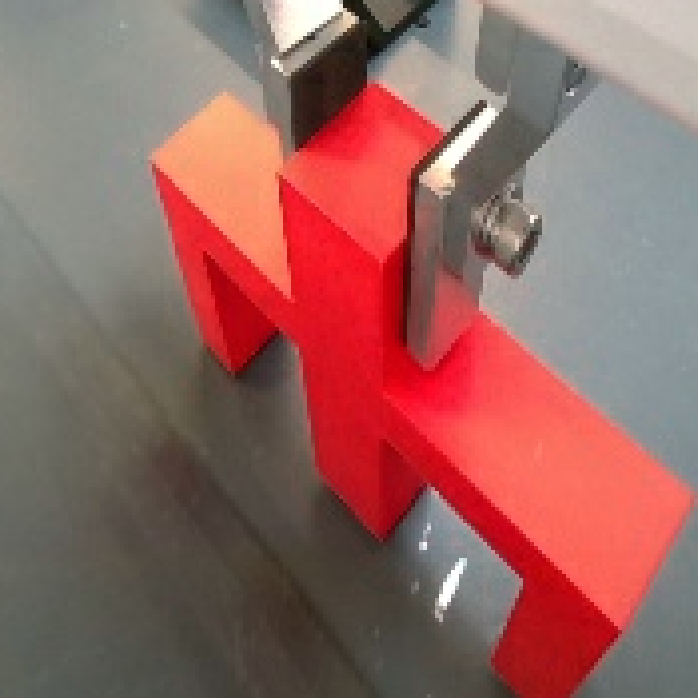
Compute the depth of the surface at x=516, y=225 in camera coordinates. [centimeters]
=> 11.8 cm
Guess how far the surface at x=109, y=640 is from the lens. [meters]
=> 0.142 m
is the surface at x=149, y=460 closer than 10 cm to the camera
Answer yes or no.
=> No
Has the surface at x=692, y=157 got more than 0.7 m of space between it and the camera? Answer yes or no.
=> No
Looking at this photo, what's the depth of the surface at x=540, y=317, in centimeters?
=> 24.8 cm
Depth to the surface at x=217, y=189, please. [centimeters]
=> 18.8 cm
